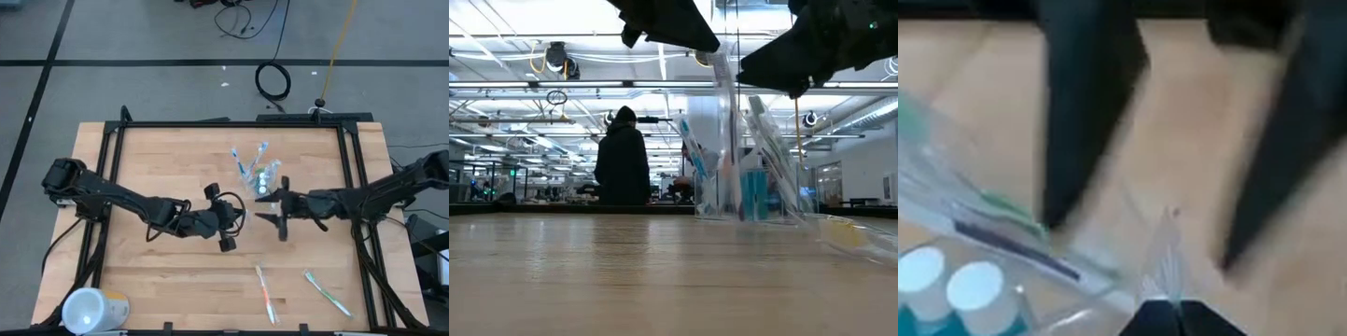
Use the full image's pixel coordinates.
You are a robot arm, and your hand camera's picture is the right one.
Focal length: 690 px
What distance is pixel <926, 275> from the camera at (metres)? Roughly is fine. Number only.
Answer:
0.26
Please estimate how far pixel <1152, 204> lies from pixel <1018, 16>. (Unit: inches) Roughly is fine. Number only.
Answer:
7
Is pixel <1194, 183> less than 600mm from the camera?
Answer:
yes
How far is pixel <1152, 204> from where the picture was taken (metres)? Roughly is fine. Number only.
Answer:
0.40
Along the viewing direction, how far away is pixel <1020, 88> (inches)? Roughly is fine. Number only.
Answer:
20
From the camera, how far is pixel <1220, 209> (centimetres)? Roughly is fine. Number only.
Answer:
39
